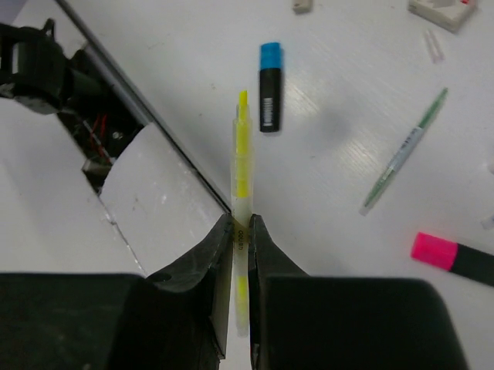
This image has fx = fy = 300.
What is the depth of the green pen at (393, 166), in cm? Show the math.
True span ≈ 14.7 cm
Endpoints: (360, 214), (447, 90)
Span in pixels = √((447 - 360)² + (214 - 90)²) = 151 px
Depth = focal length × true span / span in pixels = 300 × 14.7 / 151 = 29.2 cm
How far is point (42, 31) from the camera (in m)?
0.362
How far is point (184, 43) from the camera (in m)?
0.421
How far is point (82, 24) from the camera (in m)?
0.511
